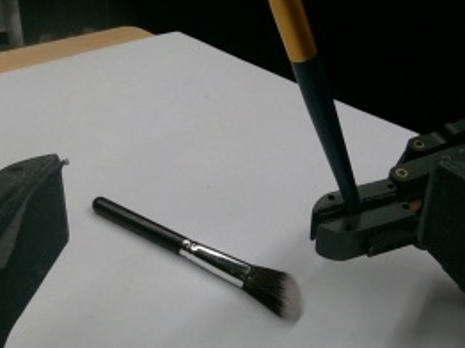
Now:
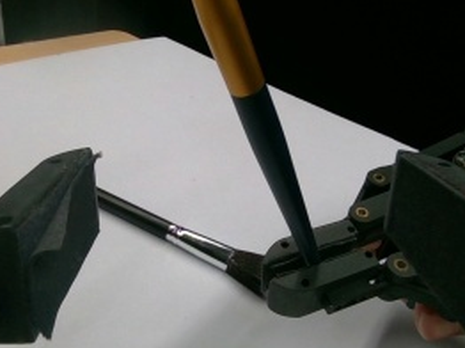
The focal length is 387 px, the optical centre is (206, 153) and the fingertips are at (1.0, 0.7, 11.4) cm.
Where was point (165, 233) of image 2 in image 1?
[179, 248]
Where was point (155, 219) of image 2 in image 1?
[168, 233]
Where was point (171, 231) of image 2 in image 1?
[185, 246]
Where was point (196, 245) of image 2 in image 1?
[211, 261]
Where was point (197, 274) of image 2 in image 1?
[212, 291]
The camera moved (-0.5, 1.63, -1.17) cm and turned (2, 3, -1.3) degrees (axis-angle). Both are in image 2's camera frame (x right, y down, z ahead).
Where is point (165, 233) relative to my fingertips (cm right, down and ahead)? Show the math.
Same point in image 1: (179, 248)
Lens distortion: small
Without the rotation = (179, 248) rotated by (-2, -3, 1.3) degrees = (156, 262)
Disparity in y = 262 - 233 = 29 px
Pixels from centre = 262 - 153 = 109 px
Depth = (focal length * move down - pixels from centre * move ahead) / disparity = (387 * 1.63 - 109 * (-1.17)) / 29 = (630.81 - (-127.53)) / 29 = 758.34 / 29 = 26.1 cm
Right of the camera = (x - centre x) * depth / focal length = (165 - 206) * 26.1 / 387 = -2.8 cm
Down from the camera = (y - centre y) * depth / focal length = (233 - 153) * 26.1 / 387 = 5.4 cm
Offset = (right, down, depth) - fingertips = (-2.8, 5.4, 26.1) - (1.0, 0.7, 11.4) = (-3.8, 4.7, 14.7) cm
If I closed now, would that point be between the fingertips? no
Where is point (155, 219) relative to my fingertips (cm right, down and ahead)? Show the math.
Same point in image 1: (168, 233)
Lens distortion: small
Without the rotation = (168, 233) rotated by (-2, -3, 1.3) degrees = (145, 247)
Disparity in y = 247 - 219 = 28 px
Pixels from centre = 247 - 153 = 94 px
Depth = (focal length * move down - pixels from centre * move ahead) / disparity = (387 * 1.63 - 94 * (-1.17)) / 28 = (630.81 - (-109.98)) / 28 = 740.79 / 28 = 26.5 cm
Right of the camera = (x - centre x) * depth / focal length = (155 - 206) * 26.5 / 387 = -3.5 cm
Down from the camera = (y - centre y) * depth / focal length = (219 - 153) * 26.5 / 387 = 4.5 cm
Offset = (right, down, depth) - fingertips = (-3.5, 4.5, 26.5) - (1.0, 0.7, 11.4) = (-4.5, 3.8, 15.1) cm
If I closed now, would that point be between the fingertips? no
